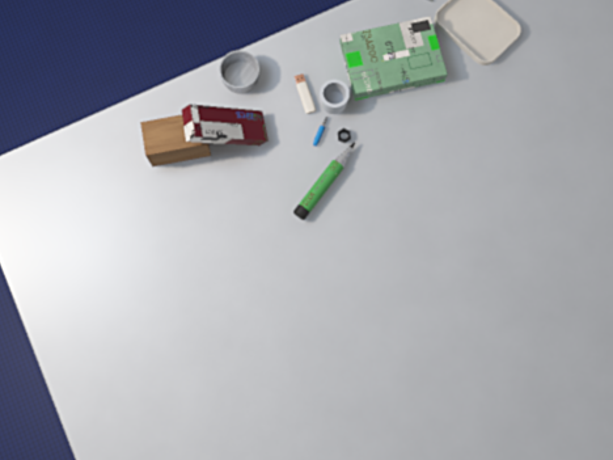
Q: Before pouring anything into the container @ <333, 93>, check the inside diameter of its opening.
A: Roughly 29 millimetres
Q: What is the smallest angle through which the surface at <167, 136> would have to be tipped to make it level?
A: Roughly 0°
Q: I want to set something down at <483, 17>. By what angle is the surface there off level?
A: Roughly 0°
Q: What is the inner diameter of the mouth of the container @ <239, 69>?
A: Roughly 47 millimetres
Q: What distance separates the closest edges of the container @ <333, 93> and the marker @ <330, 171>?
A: Roughly 44 millimetres
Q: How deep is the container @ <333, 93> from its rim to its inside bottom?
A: Roughly 26 millimetres
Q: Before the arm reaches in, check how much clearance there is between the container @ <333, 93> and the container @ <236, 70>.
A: Roughly 81 millimetres
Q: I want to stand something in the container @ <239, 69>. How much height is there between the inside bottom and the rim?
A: Roughly 27 millimetres
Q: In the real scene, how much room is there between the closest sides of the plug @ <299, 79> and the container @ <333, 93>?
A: Roughly 8 millimetres
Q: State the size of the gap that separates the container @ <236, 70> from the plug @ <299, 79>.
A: Roughly 45 millimetres
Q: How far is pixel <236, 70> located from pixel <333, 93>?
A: Roughly 130 millimetres
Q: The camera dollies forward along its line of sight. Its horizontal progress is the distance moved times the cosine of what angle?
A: Roughly 78°
